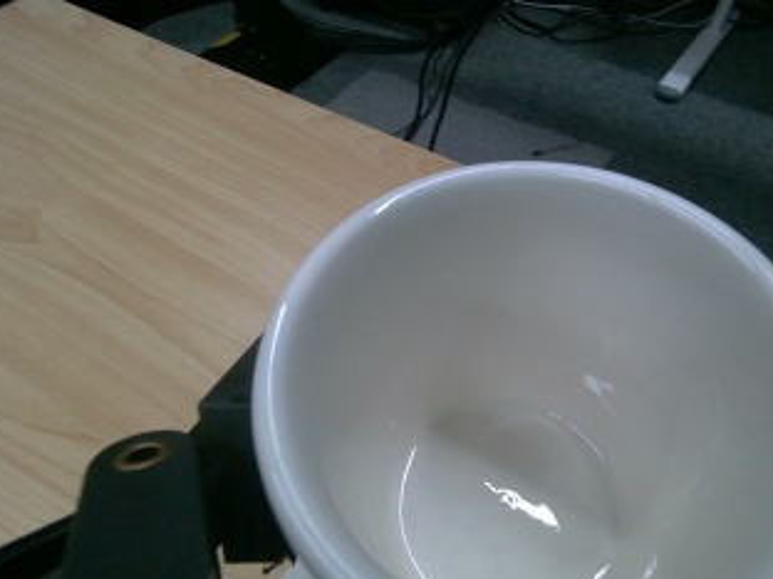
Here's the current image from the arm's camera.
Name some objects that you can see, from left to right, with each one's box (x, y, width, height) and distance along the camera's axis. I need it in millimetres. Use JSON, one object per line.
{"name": "black cable", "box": [394, 37, 69, 104], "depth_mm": 1492}
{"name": "white metal leg", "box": [657, 0, 76, 101], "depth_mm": 1412}

